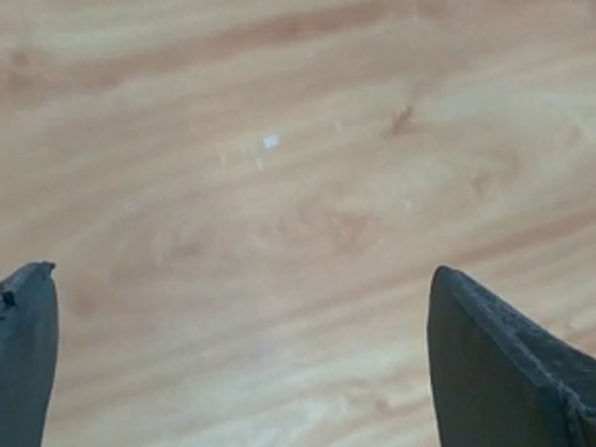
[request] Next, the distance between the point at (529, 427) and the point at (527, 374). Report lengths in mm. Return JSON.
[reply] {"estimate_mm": 6}
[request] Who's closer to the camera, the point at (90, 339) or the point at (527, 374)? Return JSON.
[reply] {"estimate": "point at (527, 374)"}
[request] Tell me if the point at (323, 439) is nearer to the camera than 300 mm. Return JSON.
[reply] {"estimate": false}
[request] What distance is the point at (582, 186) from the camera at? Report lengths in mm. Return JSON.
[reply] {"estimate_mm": 499}
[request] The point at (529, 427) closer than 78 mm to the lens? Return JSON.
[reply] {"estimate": false}
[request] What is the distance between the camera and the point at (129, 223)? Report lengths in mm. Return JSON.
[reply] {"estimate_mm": 401}
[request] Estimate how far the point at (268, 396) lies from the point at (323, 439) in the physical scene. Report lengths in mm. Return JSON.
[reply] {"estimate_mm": 33}
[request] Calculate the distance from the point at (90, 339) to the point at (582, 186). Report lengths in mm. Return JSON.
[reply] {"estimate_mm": 283}
